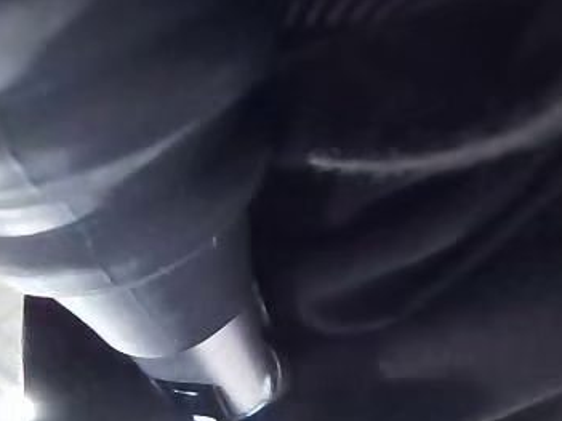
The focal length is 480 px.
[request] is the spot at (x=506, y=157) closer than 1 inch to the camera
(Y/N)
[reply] N
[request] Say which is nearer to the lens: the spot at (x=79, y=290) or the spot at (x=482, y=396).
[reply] the spot at (x=79, y=290)
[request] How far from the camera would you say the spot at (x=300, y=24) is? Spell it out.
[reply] three inches
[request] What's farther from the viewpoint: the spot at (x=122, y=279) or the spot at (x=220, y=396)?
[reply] the spot at (x=220, y=396)
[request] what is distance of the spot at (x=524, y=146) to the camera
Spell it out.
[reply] three inches
